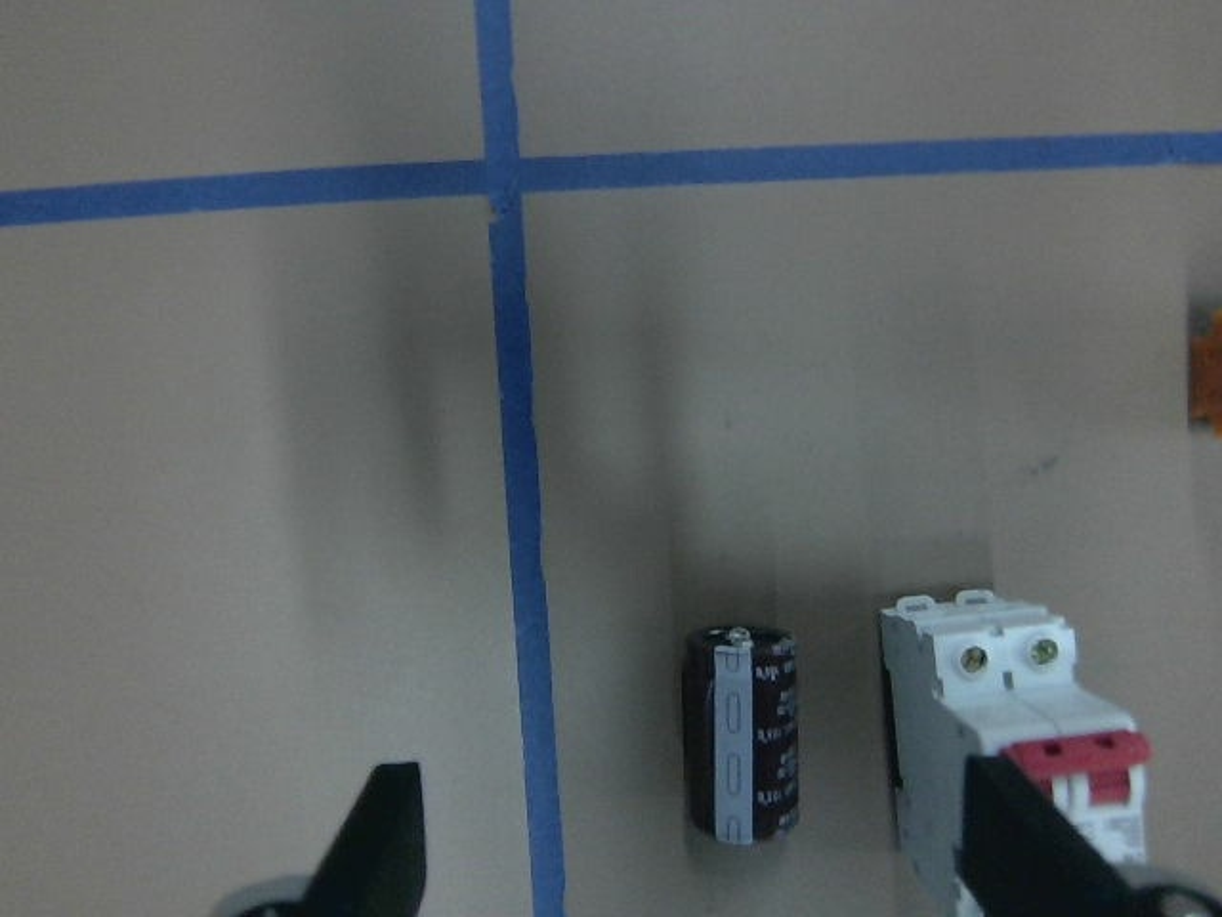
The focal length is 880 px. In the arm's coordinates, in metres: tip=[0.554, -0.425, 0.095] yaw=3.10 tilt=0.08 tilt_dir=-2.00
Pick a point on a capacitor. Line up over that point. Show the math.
Capacitor: pixel (739, 669)
Spot straight below the gripper: (648, 647)
Error right in the image ≈ 0.022 m
Error up in the image ≈ 0.001 m
Image right, in the arm's axes = (cos(yaw), sin(yaw)) = (cos(3.10), sin(3.10)) = (-0.999, 0.042)
Image up, in the arm's axes = (-sin(yaw), cos(yaw)) = (-0.042, -0.999)
Move = error right · image right + error up · image up = 0.022 · (-0.999, 0.042) + 0.001 · (-0.042, -0.999) = (-0.022, 0.000) m
New position = tip + move = (0.554, -0.425) + (-0.022, 0.000) = (0.532, -0.425) m
Distance to move = √((-0.022)² + 0.000²) = 0.022 m
Already lined up (within 0.02 m)? 0.022 ≥ 0.02, so no
